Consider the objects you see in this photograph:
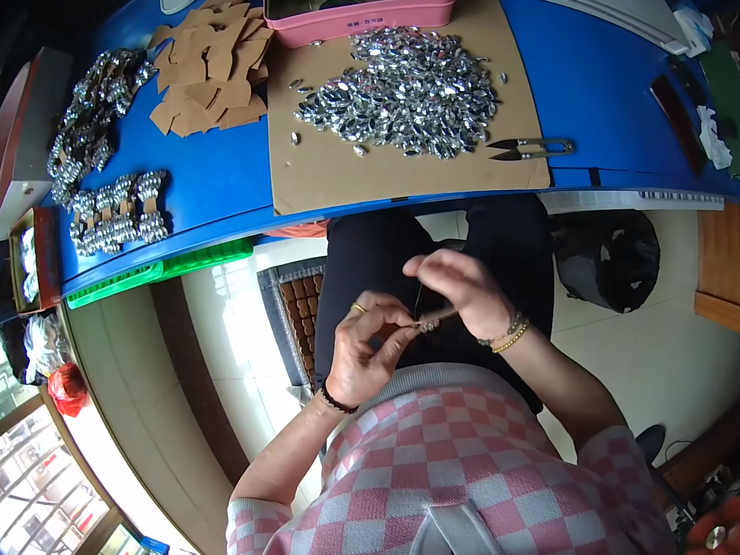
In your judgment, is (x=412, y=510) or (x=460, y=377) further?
(x=460, y=377)

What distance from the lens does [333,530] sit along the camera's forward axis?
14.9cm

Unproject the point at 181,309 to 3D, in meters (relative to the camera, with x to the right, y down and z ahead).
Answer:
(-0.749, 0.116, 1.021)

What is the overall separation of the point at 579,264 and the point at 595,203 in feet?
0.770

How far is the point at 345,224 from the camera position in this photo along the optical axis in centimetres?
44.4

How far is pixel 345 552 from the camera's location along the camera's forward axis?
0.134m

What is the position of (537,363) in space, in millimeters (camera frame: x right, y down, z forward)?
(169, 86, 262)

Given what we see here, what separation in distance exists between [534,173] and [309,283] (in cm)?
35.9

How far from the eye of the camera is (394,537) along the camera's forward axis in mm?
143

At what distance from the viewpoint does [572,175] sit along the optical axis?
0.263 m

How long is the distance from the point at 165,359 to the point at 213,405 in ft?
0.946

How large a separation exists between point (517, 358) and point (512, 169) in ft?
0.641

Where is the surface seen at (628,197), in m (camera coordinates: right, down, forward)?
(0.464, -0.155, 0.381)

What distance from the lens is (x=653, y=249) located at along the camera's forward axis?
592 millimetres

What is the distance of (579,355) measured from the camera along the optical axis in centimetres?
134.1

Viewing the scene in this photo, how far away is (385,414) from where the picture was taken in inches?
12.05

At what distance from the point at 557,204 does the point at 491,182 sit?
543 millimetres

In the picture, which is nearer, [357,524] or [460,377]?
[357,524]

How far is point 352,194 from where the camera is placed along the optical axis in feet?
0.925

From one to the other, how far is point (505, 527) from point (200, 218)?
408mm
